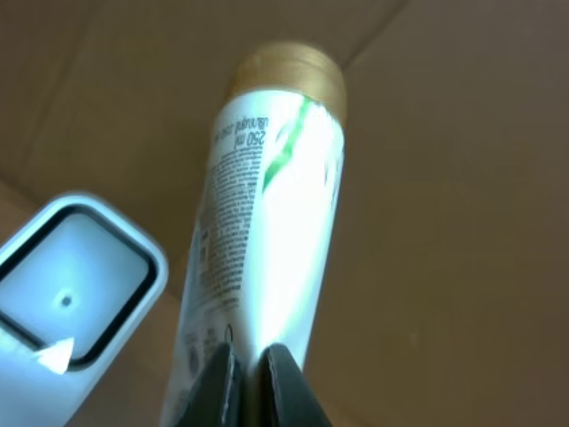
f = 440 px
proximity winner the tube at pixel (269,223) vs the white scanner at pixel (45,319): tube
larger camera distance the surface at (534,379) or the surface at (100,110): surface at (534,379)
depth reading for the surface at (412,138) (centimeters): 28.3
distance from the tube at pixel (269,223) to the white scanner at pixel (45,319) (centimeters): 19.7
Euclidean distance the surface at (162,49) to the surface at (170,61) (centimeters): 0.9
